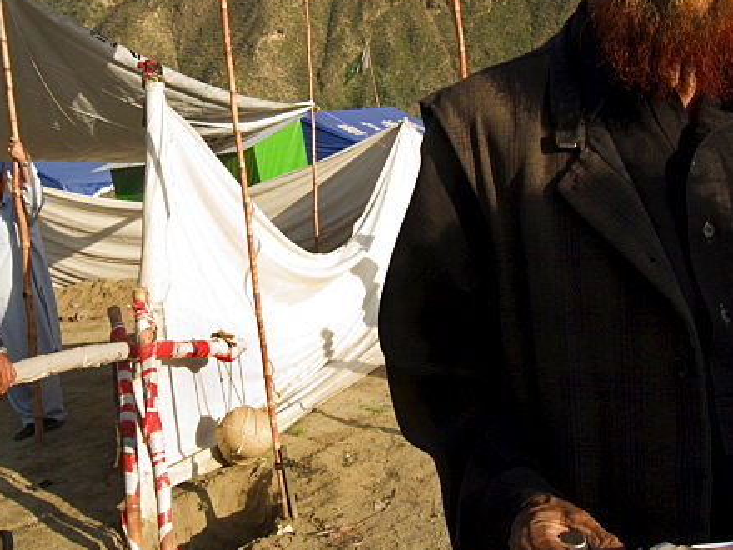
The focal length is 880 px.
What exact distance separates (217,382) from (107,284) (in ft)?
22.3

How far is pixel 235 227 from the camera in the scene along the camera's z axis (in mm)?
5361

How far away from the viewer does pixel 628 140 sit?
1.22 m

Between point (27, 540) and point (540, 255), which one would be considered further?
point (27, 540)

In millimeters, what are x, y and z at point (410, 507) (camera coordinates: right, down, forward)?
(219, 1177, 4672)

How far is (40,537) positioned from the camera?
15.7 feet

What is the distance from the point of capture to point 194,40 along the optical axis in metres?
57.1

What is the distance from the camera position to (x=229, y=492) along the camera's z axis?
5140 millimetres

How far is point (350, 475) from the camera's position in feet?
16.9

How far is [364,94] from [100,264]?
41.0 m

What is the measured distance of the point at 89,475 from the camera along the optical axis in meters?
5.65

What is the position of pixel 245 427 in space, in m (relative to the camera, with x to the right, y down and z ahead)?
(-0.67, 0.83, 4.94)

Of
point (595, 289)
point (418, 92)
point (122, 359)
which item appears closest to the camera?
point (595, 289)

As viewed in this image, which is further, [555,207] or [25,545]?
[25,545]

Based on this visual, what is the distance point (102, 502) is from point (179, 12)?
57920mm

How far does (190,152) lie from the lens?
16.8 feet

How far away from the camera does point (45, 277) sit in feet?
20.7

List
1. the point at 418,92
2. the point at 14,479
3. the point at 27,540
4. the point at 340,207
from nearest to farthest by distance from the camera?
the point at 27,540, the point at 14,479, the point at 340,207, the point at 418,92

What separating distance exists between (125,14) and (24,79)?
189 ft

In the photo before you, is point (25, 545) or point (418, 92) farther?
point (418, 92)

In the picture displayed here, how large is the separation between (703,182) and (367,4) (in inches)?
2193

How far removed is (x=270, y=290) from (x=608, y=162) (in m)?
4.77

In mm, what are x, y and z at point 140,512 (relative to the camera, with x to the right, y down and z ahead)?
(-1075, 1113, 4244)
